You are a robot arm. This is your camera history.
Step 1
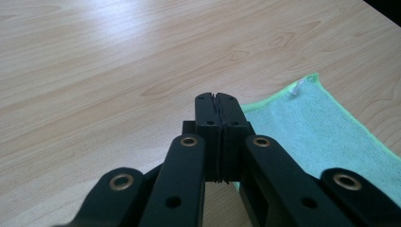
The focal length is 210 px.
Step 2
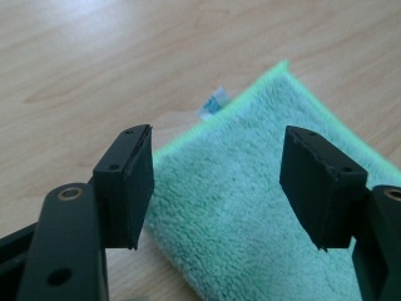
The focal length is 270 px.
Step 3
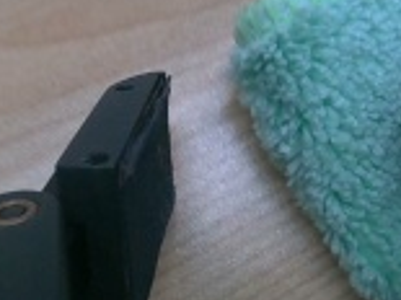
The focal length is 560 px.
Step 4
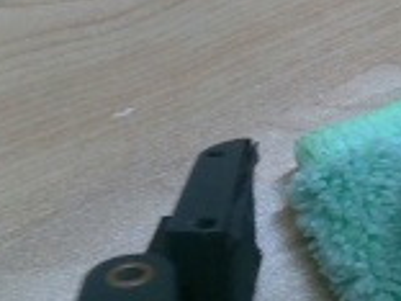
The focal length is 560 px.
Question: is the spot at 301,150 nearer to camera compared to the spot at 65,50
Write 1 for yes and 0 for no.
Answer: 1

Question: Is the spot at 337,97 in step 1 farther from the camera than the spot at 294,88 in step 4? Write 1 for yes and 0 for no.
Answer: 1

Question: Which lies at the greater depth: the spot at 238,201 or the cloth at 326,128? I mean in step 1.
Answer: The cloth at 326,128

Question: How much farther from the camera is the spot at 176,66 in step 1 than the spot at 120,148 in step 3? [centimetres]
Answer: 17.3 centimetres

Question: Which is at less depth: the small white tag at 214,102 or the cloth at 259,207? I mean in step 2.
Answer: The cloth

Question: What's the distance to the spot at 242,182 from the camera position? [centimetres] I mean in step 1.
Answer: 8.7 centimetres

